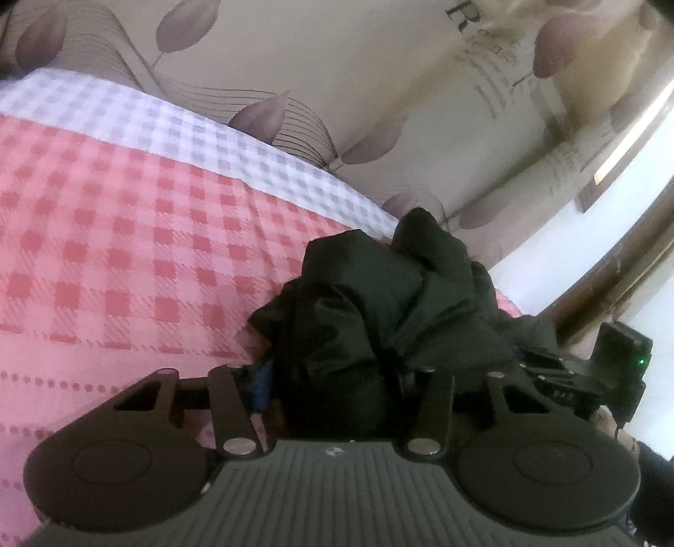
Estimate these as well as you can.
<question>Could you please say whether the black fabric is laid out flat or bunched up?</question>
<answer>The black fabric is bunched up in a crumpled heap.</answer>
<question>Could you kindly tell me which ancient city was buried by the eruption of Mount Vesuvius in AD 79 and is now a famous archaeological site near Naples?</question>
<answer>Pompeii</answer>
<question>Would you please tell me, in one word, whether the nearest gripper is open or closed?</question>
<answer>Open</answer>
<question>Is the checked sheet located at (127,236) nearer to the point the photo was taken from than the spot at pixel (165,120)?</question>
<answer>yes</answer>
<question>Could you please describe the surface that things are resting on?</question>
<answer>It is a surface covered with a pink and red checked cloth that has a pale bluish checked band along the far side.</answer>
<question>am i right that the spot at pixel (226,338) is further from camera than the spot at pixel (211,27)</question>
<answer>no</answer>
